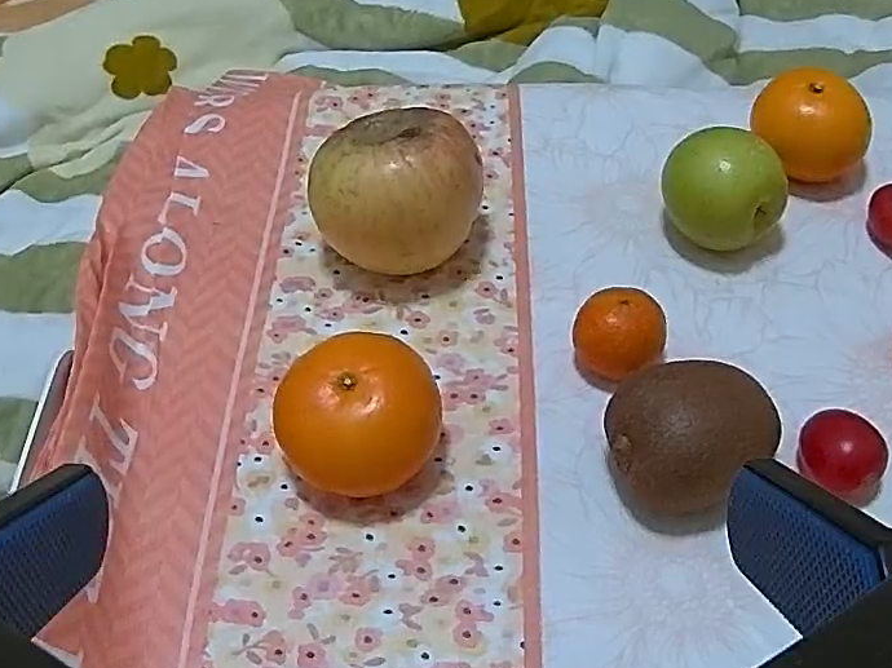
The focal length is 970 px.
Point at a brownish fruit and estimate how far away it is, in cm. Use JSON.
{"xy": [681, 423], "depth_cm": 30.8}
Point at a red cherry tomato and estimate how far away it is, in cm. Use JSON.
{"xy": [840, 451], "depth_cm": 31.3}
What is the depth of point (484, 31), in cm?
88.0
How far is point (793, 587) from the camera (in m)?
0.12
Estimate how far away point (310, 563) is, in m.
0.32
